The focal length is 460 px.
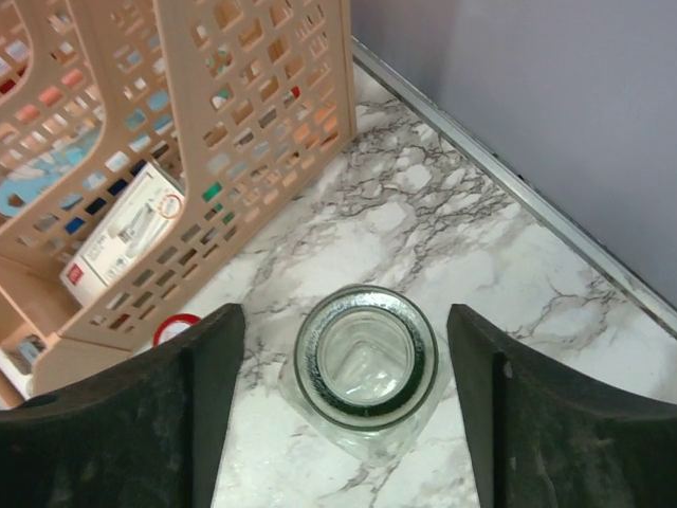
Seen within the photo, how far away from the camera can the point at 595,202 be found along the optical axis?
0.371 m

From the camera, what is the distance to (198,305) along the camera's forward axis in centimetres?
36.4

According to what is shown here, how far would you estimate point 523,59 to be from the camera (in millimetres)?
329

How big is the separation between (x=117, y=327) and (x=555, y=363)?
0.297 meters

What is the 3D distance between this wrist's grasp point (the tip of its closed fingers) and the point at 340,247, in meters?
0.222

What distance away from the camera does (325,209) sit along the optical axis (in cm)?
38.1

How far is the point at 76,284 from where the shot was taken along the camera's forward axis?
0.336 m

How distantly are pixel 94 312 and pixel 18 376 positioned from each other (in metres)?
0.096

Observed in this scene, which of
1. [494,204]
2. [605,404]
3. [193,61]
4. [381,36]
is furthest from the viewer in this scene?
[381,36]

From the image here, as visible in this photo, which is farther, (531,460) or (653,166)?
(653,166)

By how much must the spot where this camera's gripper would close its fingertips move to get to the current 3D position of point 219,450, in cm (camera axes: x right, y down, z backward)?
(-3.5, 3.3, 2.5)

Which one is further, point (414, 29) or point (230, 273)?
point (414, 29)

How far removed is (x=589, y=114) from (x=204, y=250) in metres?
0.292

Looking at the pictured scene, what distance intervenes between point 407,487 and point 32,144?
0.376 meters

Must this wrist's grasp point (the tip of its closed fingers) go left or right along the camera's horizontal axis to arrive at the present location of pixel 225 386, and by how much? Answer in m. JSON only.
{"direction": "left", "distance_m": 0.034}

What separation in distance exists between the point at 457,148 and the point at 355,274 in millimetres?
146

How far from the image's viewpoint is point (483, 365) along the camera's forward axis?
103 millimetres

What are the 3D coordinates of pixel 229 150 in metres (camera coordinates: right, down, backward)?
(-0.064, -0.061, -0.276)

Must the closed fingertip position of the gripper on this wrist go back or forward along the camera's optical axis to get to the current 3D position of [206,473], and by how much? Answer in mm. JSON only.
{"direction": "back", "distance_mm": 36}

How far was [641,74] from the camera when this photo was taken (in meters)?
0.266

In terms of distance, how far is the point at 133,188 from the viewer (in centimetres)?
33.3

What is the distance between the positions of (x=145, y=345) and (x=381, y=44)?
345 mm

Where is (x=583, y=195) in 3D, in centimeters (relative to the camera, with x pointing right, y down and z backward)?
(20.8, -5.0, -37.7)

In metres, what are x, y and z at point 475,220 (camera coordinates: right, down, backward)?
(0.112, -0.027, -0.369)

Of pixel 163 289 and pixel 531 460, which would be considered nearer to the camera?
pixel 531 460

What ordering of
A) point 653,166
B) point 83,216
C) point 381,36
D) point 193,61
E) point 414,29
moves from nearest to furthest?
point 193,61, point 653,166, point 83,216, point 414,29, point 381,36

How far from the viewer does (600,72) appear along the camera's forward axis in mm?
286
